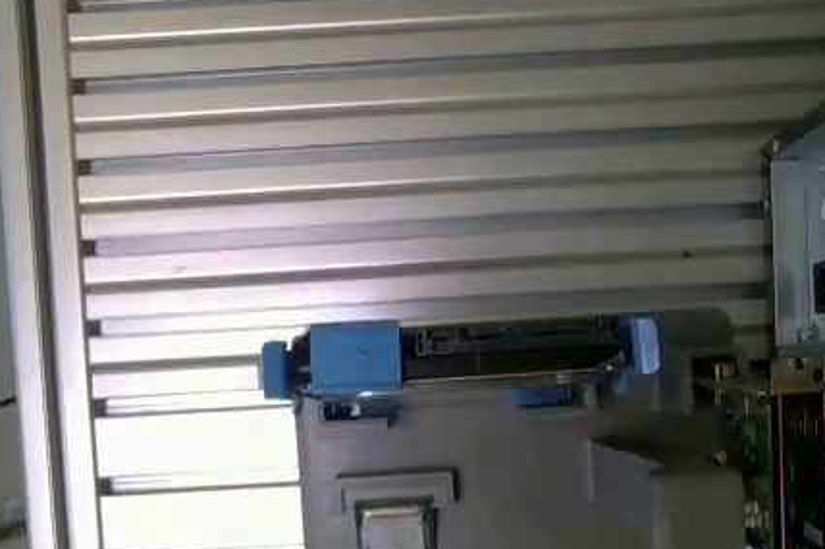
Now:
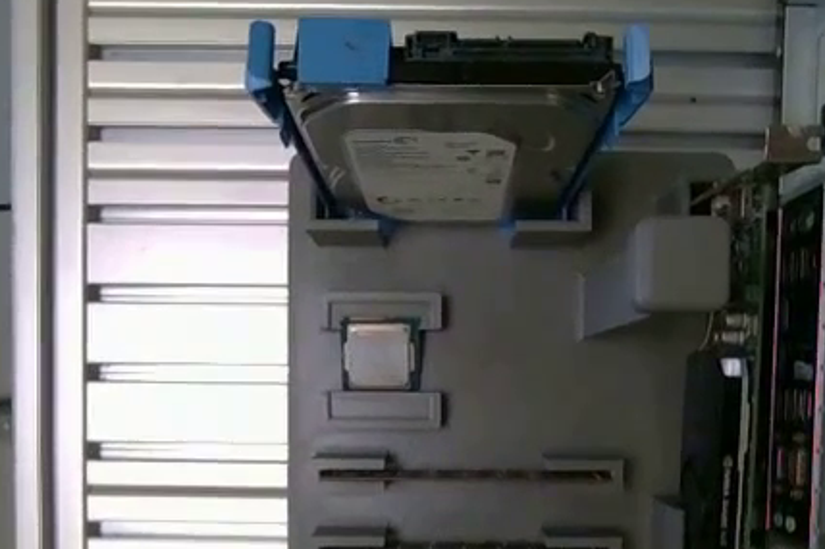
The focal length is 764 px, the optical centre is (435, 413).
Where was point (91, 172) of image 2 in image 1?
[94, 368]
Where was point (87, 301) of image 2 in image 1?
[100, 496]
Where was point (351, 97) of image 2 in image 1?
[365, 389]
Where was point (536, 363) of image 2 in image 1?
[549, 528]
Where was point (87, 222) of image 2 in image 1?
[94, 418]
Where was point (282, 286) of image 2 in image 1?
[293, 468]
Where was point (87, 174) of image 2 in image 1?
[90, 371]
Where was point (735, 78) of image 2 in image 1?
[725, 230]
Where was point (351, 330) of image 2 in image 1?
[365, 515]
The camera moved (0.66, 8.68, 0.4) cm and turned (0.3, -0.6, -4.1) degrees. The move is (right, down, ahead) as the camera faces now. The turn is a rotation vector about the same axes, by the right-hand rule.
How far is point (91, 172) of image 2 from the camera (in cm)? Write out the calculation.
Match in image 1: (94, 368)
Lens distortion: small
With the camera's turn undone = (94, 368) rotated by (-0.3, 0.6, 4.1) degrees = (108, 348)
Disparity in y = 348 - 172 = 176 px
Pixels from centre = 348 - 413 = -65 px
Depth = (focal length * move down - pixels from centre * move ahead) / disparity = (764 * 8.68 - (-65) * 0.4) / 176 = (6631.52 - (-26)) / 176 = 6657.52 / 176 = 37.8 cm
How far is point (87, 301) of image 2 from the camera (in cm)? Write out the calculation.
Match in image 1: (100, 496)
Lens distortion: small
With the camera's turn undone = (100, 496) rotated by (-0.3, 0.6, 4.1) degrees = (104, 476)
Disparity in y = 476 - 301 = 175 px
Pixels from centre = 476 - 413 = 63 px
Depth = (focal length * move down - pixels from centre * move ahead) / disparity = (764 * 8.68 - 63 * 0.4) / 175 = (6631.52 - 25.2) / 175 = 6606.32 / 175 = 37.8 cm
